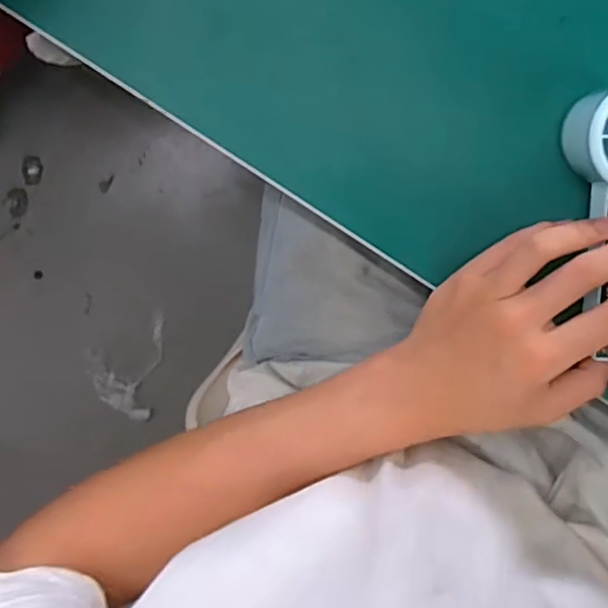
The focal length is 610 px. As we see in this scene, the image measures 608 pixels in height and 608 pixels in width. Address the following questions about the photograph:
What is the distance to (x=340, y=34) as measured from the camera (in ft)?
1.132

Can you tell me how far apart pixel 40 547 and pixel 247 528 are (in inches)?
4.49

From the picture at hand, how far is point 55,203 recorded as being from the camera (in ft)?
3.803

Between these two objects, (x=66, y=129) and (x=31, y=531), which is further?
(x=66, y=129)

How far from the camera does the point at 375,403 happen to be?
1.199 feet

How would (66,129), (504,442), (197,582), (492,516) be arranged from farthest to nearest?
(66,129) → (504,442) → (492,516) → (197,582)

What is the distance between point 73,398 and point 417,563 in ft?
3.311

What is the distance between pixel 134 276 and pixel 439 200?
2.909ft

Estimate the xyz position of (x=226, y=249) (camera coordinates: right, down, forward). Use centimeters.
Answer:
(-13.1, -10.4, 112.3)

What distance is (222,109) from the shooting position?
361mm

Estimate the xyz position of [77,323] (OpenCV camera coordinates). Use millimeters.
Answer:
(-391, 22, 1177)

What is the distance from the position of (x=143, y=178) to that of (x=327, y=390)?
851 millimetres

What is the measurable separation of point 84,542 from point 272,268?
29.4 centimetres

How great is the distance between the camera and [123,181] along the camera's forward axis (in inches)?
44.52

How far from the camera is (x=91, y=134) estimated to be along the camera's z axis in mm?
1114

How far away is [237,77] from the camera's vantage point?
1.168ft

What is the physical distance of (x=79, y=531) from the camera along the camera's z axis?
363 millimetres

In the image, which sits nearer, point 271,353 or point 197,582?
point 197,582

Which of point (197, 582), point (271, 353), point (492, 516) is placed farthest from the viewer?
point (271, 353)

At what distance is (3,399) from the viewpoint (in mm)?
1224

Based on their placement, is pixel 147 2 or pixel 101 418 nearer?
pixel 147 2

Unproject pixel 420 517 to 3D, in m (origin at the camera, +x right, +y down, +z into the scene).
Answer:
(0.060, 0.103, 0.312)

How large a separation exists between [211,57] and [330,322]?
0.258 metres
